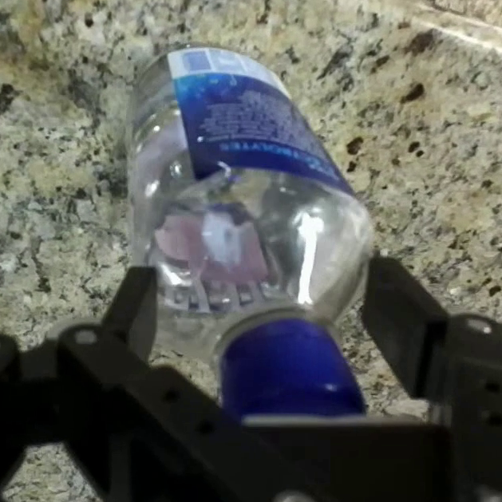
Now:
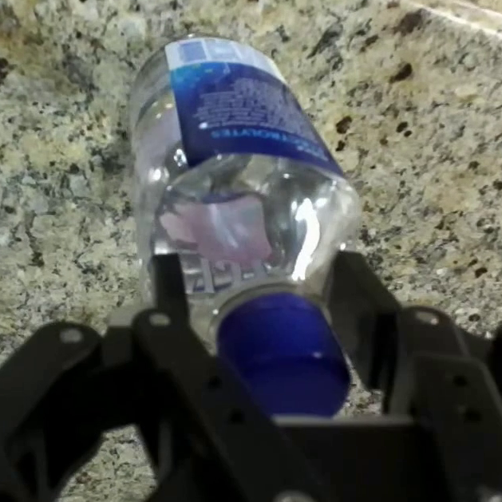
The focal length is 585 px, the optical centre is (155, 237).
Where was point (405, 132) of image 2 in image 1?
[417, 152]
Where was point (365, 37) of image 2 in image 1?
[376, 57]
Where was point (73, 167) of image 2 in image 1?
[80, 192]
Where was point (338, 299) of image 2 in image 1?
moved
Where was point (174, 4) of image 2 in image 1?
[182, 27]
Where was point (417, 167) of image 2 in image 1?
[429, 186]
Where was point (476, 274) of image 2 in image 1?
[490, 292]
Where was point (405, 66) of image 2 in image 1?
[417, 86]
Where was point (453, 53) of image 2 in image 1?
[465, 72]
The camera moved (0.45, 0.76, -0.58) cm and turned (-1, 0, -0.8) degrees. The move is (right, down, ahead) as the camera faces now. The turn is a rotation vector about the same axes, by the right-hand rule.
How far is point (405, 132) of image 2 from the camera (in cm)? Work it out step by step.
Same point in image 1: (417, 152)
Lens distortion: small
Corrected for the turn = (417, 152) rotated by (1, 0, 0.8) degrees = (419, 145)
Disparity in x = 419 - 405 = 14 px
Pixels from centre = 419 - 155 = 264 px
Depth = (focal length × move right - pixels from centre × move ahead) / disparity = (585 × 0.45 - 264 × (-0.58)) / 14 = (263.25 - (-153.12)) / 14 = 416.37 / 14 = 29.7 cm
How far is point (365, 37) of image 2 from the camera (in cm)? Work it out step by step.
Same point in image 1: (376, 57)
Lens distortion: small
Corrected for the turn = (376, 57) rotated by (1, 0, 0.8) degrees = (380, 49)
Disparity in x = 380 - 365 = 15 px
Pixels from centre = 380 - 155 = 225 px
Depth = (focal length × move right - pixels from centre × move ahead) / disparity = (585 × 0.45 - 225 × (-0.58)) / 15 = (263.25 - (-130.5)) / 15 = 393.75 / 15 = 26.2 cm
